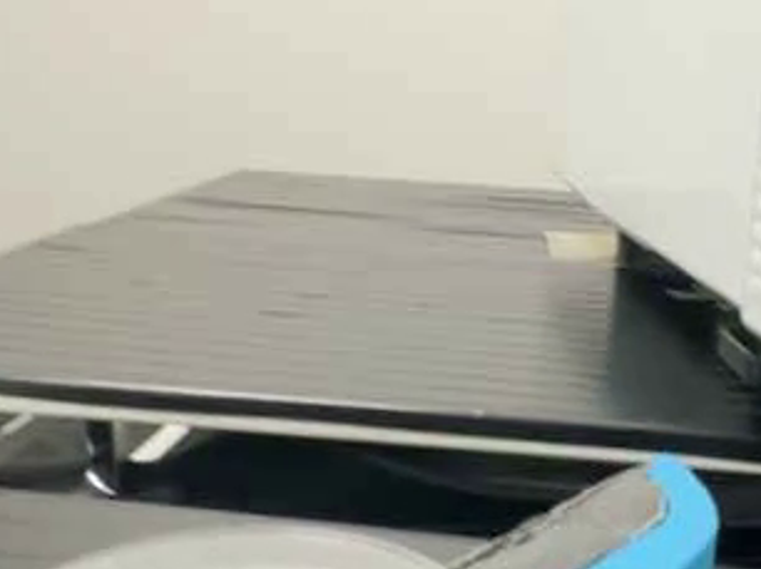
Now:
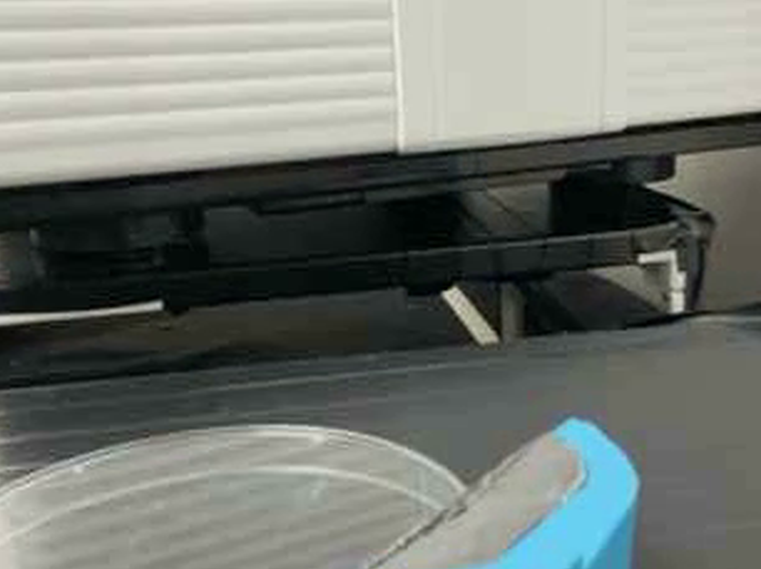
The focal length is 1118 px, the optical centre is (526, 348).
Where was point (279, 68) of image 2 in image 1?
out of view
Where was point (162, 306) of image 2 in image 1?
out of view
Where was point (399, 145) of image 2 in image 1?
out of view
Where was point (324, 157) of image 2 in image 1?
out of view
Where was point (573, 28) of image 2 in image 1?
out of view
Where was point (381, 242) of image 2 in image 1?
out of view
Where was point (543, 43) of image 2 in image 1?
out of view
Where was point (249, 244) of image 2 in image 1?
out of view
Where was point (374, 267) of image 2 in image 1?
out of view
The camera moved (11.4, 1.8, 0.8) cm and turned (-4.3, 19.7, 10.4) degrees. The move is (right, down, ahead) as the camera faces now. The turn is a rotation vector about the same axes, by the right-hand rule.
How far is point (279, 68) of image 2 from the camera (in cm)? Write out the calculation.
Match in image 1: out of view, so can't triangulate
Estimated depth ≈ 31.3 cm
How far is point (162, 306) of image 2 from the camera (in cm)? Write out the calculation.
Match in image 1: out of view, so can't triangulate
Estimated depth ≈ 37.1 cm
